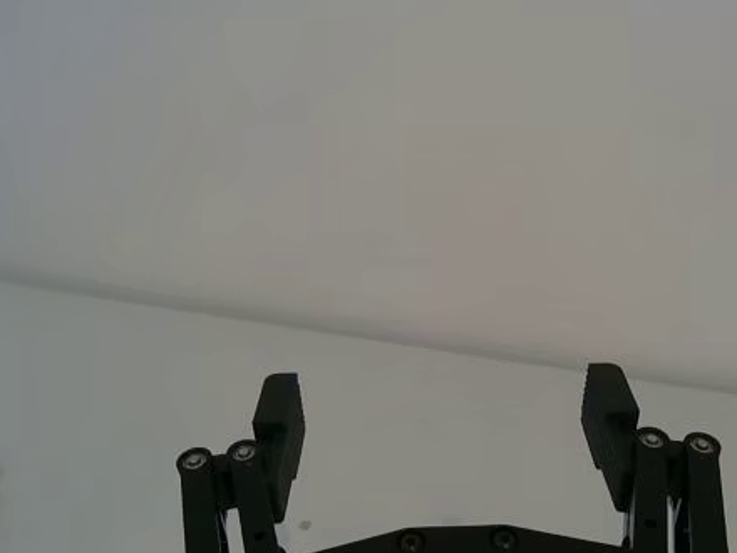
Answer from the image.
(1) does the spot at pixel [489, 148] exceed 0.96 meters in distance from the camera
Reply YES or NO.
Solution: NO
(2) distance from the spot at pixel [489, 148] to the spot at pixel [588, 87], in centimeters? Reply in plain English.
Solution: The straight-line distance between the spot at pixel [489, 148] and the spot at pixel [588, 87] is 6.7 centimeters.
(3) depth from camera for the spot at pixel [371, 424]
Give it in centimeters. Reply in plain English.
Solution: The depth of the spot at pixel [371, 424] is 38.6 centimeters.
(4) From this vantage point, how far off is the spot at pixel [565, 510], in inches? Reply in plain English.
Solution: The distance from the camera to the spot at pixel [565, 510] is 12.9 inches.
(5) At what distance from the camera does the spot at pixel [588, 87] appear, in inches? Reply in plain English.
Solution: The distance between the lens and the spot at pixel [588, 87] is 15.1 inches.
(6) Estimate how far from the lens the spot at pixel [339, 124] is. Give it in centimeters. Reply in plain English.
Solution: The spot at pixel [339, 124] sits 42.9 centimeters from the camera.
